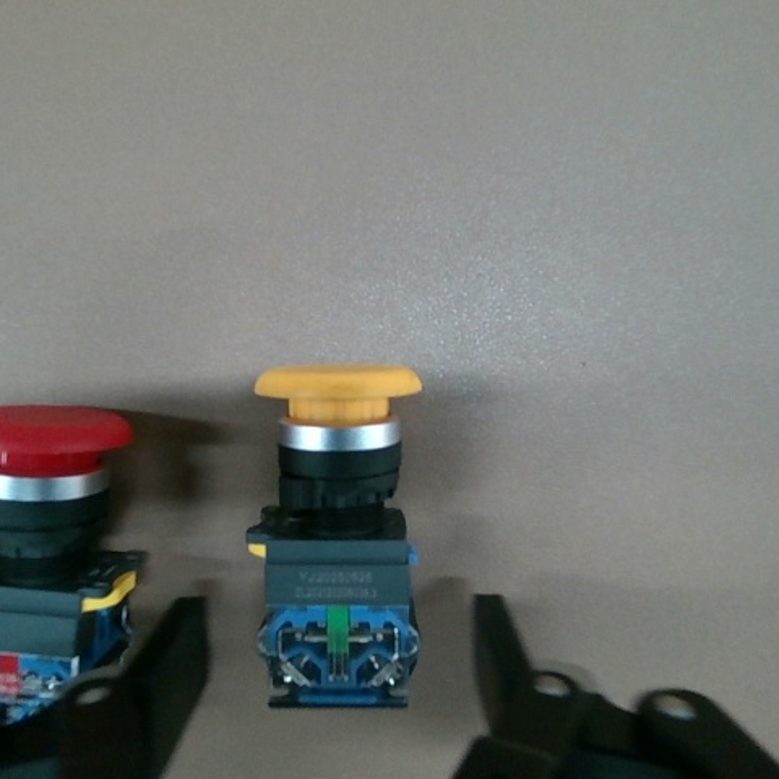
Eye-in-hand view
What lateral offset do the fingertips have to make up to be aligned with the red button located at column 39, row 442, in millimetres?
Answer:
Left: 67 millimetres
